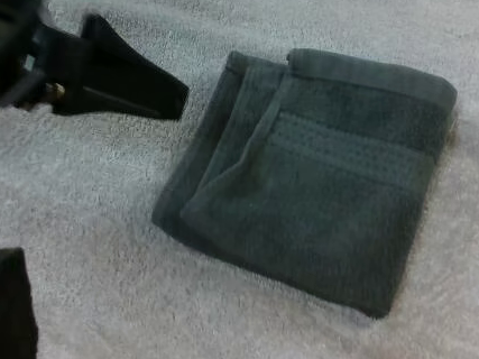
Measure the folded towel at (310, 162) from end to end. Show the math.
True size ~ 16.1 cm
Edges: (201, 123), (423, 203)
Apparent size = sqrt((423 - 201)**2 + (203 - 123)**2) = 236 px
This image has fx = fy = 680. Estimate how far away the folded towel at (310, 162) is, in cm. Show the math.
Depth = focal length * true size / apparent size = 680 * 16.1 / 236 = 46.4 cm
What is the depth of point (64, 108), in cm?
35.6
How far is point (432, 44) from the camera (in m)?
0.466
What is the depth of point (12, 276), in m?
0.094
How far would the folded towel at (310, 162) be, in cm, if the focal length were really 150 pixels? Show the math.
Depth = focal length * true size / apparent size = 150 * 16.1 / 236 = 10.2 cm
